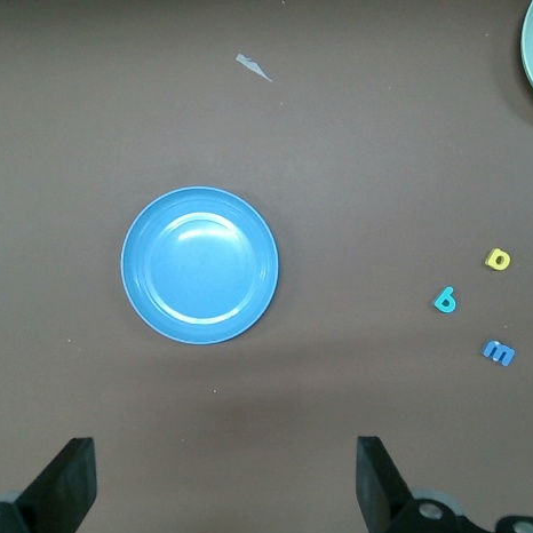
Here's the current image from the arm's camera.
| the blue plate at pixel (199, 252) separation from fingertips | 42.3 centimetres |
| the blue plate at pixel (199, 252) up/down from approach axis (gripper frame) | up: 6.1 centimetres |
